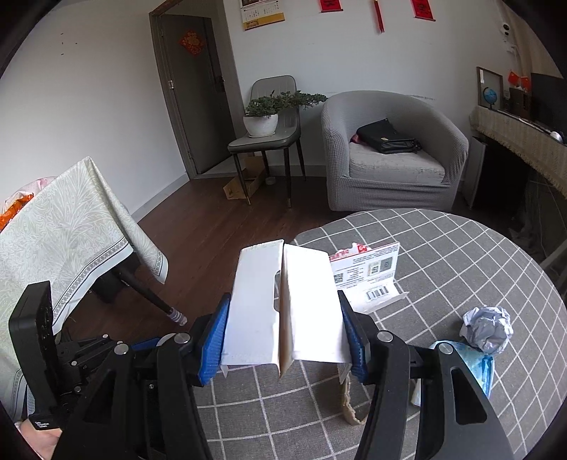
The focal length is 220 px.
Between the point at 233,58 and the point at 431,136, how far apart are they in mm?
1486

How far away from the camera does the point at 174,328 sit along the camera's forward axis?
2.556 ft

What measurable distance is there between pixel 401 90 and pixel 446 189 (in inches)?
29.73

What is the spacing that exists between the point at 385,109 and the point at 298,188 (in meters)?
0.830

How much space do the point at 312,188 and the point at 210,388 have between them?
1471 mm

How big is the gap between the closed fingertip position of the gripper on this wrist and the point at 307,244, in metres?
0.148

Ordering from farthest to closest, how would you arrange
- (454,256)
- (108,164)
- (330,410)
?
(108,164), (454,256), (330,410)

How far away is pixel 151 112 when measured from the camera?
152.6 centimetres

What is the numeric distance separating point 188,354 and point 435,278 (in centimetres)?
24.4

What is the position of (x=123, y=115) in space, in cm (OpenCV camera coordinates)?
(-137.4, -106.4, 126.0)

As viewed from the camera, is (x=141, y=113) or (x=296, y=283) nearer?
(x=296, y=283)

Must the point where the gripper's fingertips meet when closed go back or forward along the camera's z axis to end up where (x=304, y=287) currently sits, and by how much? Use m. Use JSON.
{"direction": "back", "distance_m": 0.026}

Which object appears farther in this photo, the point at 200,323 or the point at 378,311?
the point at 378,311

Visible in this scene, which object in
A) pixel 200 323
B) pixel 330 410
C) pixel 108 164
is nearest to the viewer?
pixel 200 323

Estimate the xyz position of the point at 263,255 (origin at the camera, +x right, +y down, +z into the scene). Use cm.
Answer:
(-1.1, 0.9, 12.4)

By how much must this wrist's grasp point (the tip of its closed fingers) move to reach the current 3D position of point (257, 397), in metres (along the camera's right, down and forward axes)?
(-0.022, 0.092, 0.012)

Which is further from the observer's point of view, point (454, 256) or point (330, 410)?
point (454, 256)

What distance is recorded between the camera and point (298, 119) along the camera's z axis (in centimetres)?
127.7

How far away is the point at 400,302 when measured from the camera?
0.616 ft

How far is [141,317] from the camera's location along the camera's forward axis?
2.733 ft

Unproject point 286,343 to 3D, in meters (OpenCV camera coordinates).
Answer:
(0.001, 0.045, 0.086)

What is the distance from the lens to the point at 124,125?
4.295 ft

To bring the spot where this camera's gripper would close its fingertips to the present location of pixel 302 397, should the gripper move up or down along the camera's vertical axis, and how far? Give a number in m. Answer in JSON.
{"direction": "down", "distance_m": 0.088}

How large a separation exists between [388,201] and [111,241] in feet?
3.554

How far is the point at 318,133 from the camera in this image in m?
1.402

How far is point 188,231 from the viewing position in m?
1.348

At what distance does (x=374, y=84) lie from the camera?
1.056m
